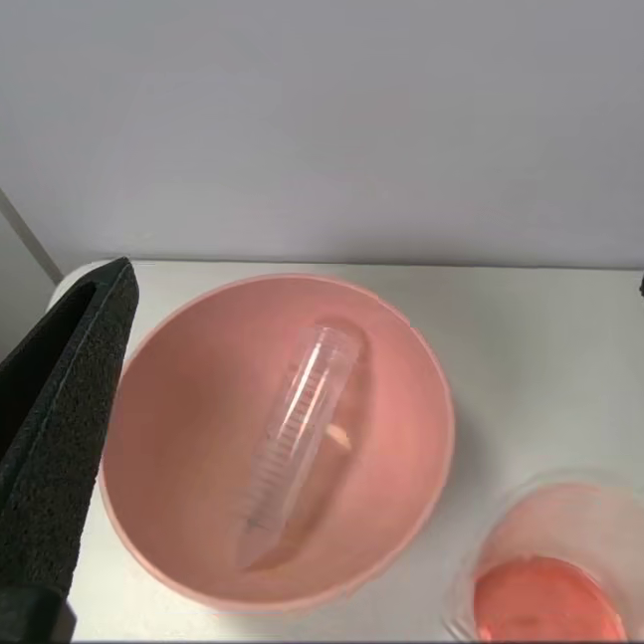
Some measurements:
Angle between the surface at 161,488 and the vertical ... 22 degrees
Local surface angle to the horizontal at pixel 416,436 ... 65 degrees
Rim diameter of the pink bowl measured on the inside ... 141 millimeters
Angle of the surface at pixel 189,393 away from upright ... 23 degrees
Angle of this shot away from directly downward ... 31 degrees
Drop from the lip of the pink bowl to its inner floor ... 67 millimeters
